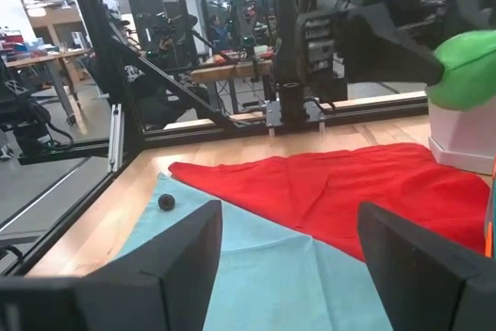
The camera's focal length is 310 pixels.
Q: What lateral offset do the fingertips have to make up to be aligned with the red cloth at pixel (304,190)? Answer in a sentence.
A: The arm's lateral step to align the jaws with the red cloth at pixel (304,190) is 4.3cm right.
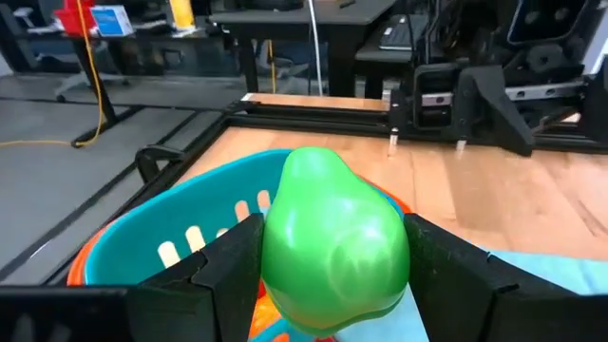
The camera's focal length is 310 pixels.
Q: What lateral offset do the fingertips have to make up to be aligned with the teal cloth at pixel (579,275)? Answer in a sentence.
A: The arm's lateral step to align the jaws with the teal cloth at pixel (579,275) is 24.9cm right.
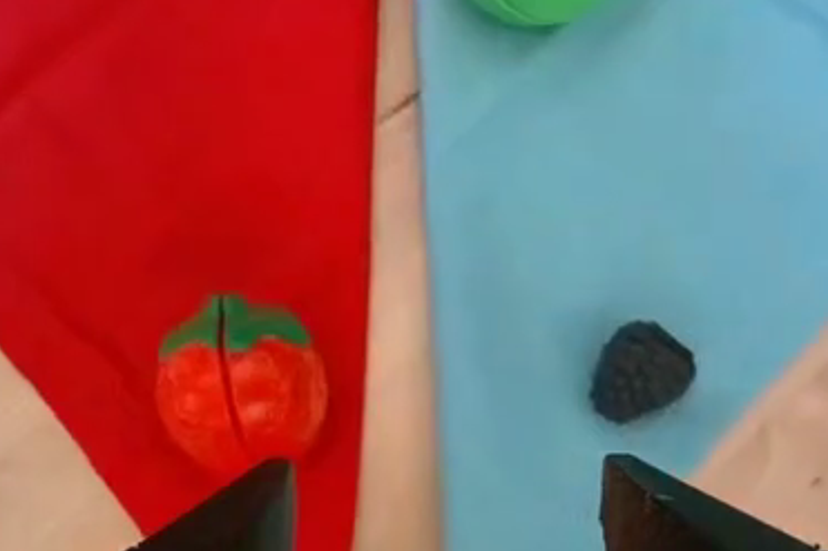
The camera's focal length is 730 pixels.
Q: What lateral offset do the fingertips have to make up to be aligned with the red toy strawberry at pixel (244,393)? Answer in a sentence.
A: The arm's lateral step to align the jaws with the red toy strawberry at pixel (244,393) is 3.7cm left.
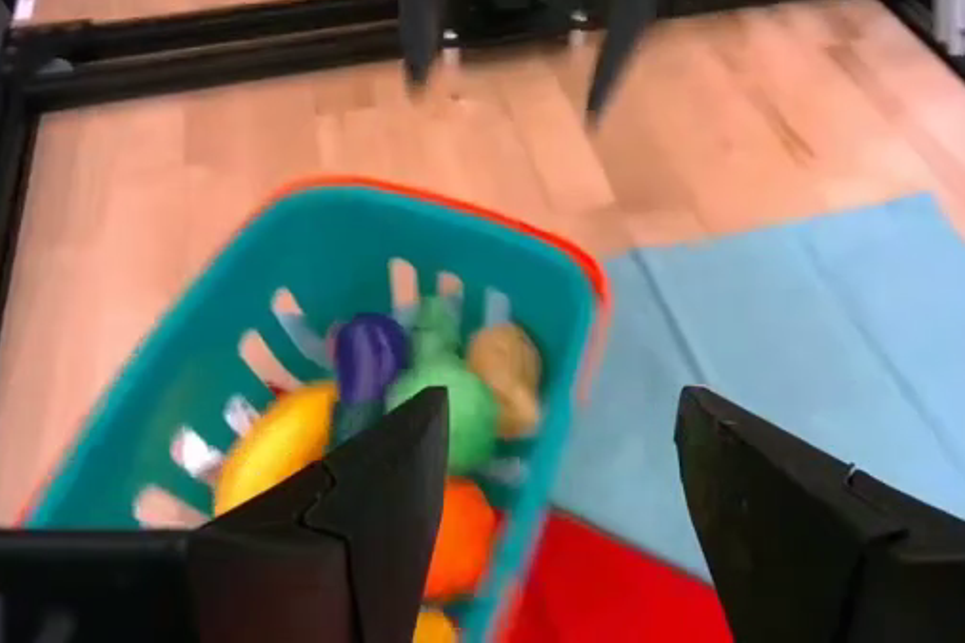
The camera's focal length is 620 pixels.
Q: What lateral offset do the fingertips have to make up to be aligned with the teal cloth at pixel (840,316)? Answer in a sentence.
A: The arm's lateral step to align the jaws with the teal cloth at pixel (840,316) is 18.7cm right.
